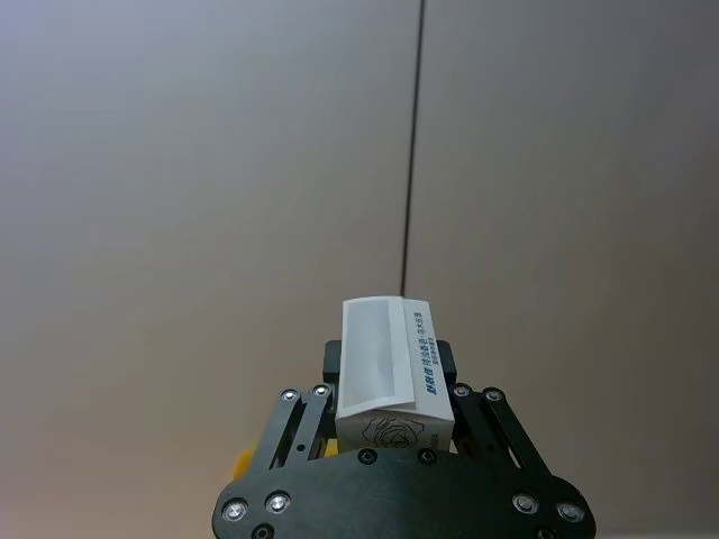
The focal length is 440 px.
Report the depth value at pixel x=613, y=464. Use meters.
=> 0.477
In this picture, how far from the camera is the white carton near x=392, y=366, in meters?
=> 0.143
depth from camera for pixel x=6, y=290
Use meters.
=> 0.379
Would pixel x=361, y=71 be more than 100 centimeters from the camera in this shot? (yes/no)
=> No.
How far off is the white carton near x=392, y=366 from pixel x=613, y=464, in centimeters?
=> 46.4
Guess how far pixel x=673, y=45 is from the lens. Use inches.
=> 16.9
